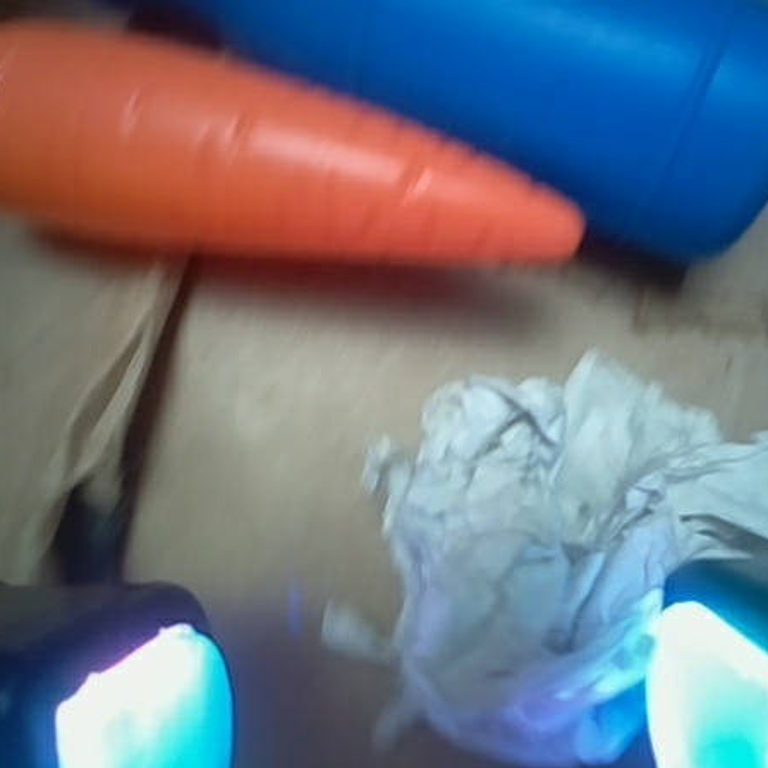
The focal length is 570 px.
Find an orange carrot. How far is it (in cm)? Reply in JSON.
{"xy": [124, 138], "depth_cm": 7.0}
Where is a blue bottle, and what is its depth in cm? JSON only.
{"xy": [658, 110], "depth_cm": 6.3}
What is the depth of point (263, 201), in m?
0.070
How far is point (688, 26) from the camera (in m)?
0.061
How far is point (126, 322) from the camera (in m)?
0.093
